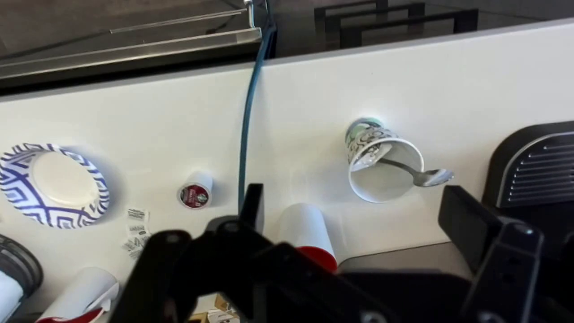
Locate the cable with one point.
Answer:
[245, 130]

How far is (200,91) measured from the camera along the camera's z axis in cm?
45.2

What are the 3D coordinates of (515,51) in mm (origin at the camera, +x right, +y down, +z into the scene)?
(295, -145, 429)

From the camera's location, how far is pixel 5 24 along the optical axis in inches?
48.62

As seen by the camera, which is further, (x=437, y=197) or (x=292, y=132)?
(x=437, y=197)

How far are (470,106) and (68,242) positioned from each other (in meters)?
0.69

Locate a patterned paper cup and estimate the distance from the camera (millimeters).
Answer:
(379, 185), 420 millimeters

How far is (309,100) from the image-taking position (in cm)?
45.9

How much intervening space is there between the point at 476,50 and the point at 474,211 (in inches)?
14.97

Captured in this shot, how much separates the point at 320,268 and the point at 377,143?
12.70 inches

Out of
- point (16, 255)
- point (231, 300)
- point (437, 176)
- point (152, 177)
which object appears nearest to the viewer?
point (231, 300)

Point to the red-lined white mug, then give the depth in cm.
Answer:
[306, 227], 47.9 cm

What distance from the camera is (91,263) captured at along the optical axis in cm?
59.8

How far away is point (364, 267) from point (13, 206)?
1.846 ft

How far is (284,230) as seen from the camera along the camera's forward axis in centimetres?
49.2

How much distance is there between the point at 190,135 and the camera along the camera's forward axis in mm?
481

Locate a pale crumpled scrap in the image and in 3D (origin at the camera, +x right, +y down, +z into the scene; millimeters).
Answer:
[370, 156], at (97, -8, 392)

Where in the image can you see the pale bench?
(476, 90)

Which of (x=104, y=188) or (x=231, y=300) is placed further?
(x=104, y=188)

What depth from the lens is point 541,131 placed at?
1.510 ft

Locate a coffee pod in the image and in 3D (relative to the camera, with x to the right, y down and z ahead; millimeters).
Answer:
(196, 191), at (-133, 41, 472)

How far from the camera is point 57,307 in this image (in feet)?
1.72

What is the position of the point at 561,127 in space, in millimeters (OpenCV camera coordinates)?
(381, -50, 462)
